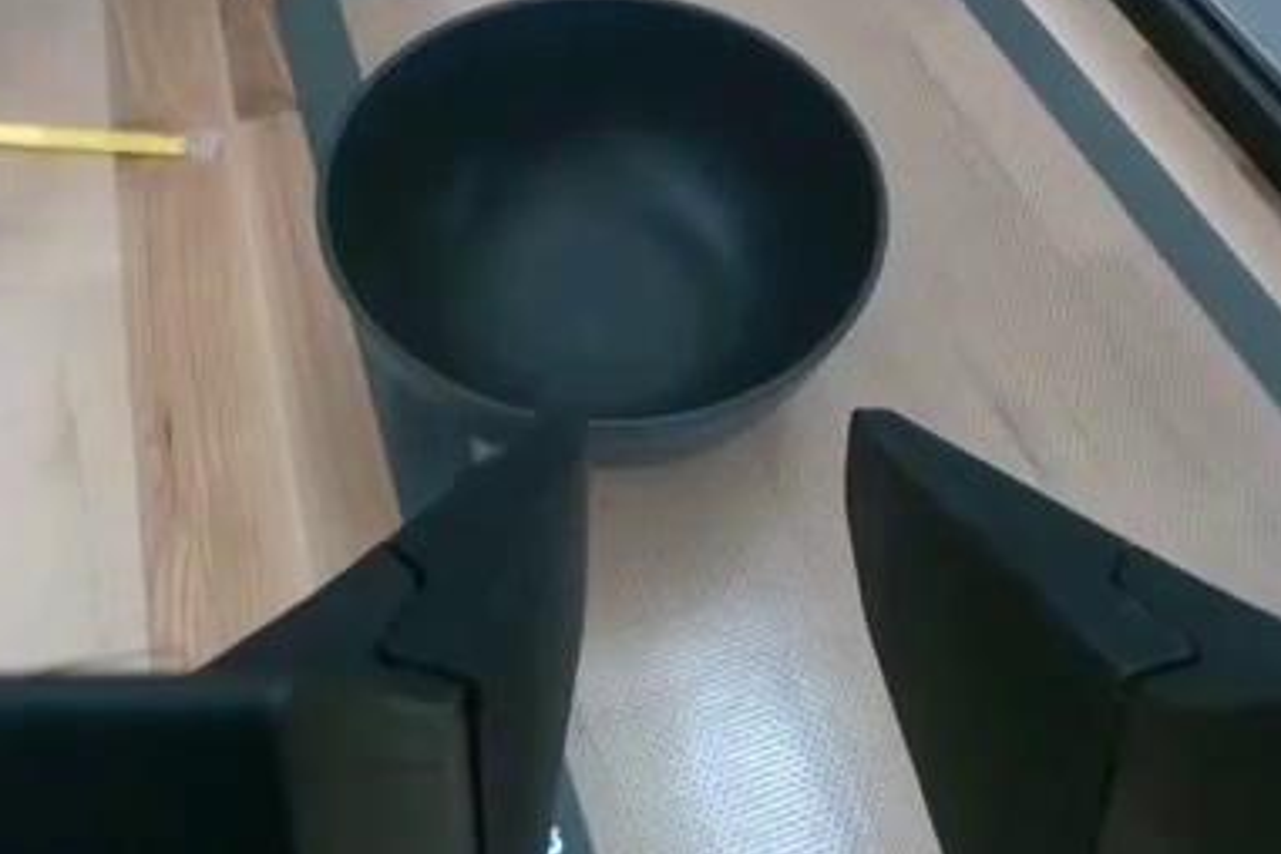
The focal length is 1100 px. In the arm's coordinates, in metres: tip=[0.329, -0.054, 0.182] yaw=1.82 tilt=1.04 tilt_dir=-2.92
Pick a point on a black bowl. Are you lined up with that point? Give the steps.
Black bowl: pixel (606, 237)
Where the gripper would land if lowered vertically: (621, 848)
Gap right in the picture ≈ -0.007 m
Gap up in the picture ≈ 0.168 m
Picture right, in the arm's axes = (cos(yaw), sin(yaw)) = (cos(1.82), sin(1.82)) = (-0.247, 0.969)
Picture up, in the arm's axes = (-sin(yaw), cos(yaw)) = (-0.969, -0.247)
Move = gap right × picture right + gap up × picture up = -0.007 × (-0.247, 0.969) + 0.168 × (-0.969, -0.247) = (-0.161, -0.048) m
Target = tip + move = (0.329, -0.054) + (-0.161, -0.048) = (0.168, -0.102) m
Length of the move = √((-0.161)² + (-0.048)²) = 0.168 m
Lined up (within 0.02 m)? 0.168 ≥ 0.02, so no
